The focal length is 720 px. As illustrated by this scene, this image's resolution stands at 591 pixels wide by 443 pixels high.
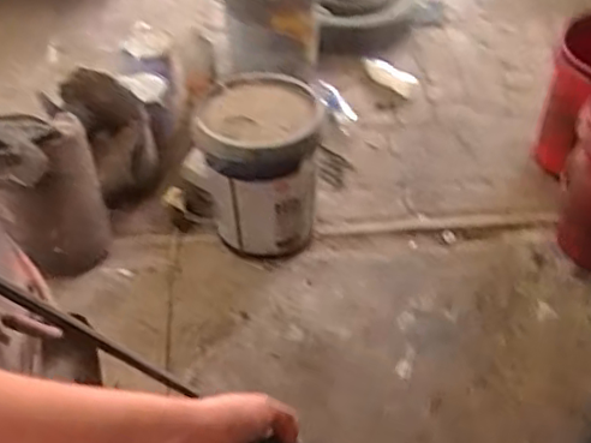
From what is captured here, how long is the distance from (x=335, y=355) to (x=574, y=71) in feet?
2.796

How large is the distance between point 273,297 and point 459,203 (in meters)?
0.577

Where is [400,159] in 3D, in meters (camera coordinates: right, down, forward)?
(0.300, -0.174, 2.083)

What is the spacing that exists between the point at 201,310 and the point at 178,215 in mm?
318

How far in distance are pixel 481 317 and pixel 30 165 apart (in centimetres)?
108.5

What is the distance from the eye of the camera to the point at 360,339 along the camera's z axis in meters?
1.660

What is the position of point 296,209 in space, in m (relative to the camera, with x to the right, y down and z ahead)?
(0.003, -0.026, 1.707)

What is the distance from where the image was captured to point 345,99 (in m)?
2.232

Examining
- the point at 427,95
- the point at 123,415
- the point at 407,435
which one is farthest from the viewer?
the point at 427,95

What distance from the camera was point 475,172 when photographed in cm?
197.9

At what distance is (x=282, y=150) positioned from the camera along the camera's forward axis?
1558mm

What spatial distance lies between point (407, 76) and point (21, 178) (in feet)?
3.837

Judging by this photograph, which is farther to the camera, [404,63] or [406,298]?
[404,63]

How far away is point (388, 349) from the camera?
1.633 m

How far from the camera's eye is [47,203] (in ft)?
5.581

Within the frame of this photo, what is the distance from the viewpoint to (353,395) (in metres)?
1.569

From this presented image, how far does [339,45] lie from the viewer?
2340mm

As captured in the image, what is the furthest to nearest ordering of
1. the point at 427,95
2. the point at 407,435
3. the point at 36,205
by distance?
the point at 427,95, the point at 36,205, the point at 407,435

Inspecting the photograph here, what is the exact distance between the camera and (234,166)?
64.02 inches

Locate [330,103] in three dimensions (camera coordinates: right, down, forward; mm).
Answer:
(105, -338, 2158)

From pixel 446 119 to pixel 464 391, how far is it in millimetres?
974

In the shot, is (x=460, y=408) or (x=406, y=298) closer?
(x=460, y=408)

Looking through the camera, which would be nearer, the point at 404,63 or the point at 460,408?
the point at 460,408
